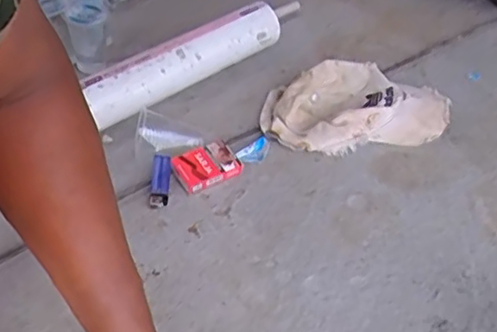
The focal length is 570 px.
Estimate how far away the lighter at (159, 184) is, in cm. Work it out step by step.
Endpoints: (163, 155), (157, 208)
True span: about 7.3 cm
Apparent span = sqrt((163 - 157)^2 + (208 - 155)^2) = 53 px
Distance = focal length * true span / apparent span = 570 * 7.3 / 53 = 78.5 cm
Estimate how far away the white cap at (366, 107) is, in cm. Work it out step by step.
Endpoints: (265, 101), (450, 118)
True span: about 28.7 cm
Apparent span = sqrt((450 - 265)^2 + (118 - 101)^2) = 186 px
Distance = focal length * true span / apparent span = 570 * 28.7 / 186 = 88.0 cm
